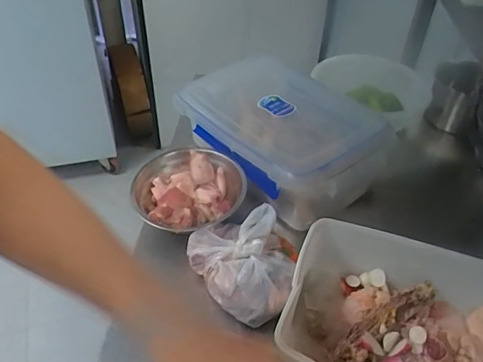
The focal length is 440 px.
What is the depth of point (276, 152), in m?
0.74
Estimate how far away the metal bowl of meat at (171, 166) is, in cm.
72.9
